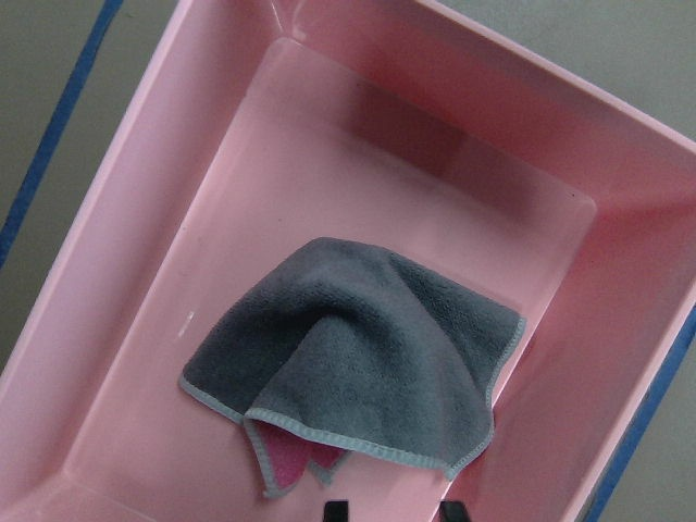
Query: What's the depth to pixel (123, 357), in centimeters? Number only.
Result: 30.7
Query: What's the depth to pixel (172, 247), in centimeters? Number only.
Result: 30.2
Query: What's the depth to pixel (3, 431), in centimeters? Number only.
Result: 22.4
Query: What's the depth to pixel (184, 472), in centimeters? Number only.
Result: 31.2
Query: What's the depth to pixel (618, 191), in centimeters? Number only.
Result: 27.8
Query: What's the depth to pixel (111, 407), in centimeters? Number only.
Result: 30.9
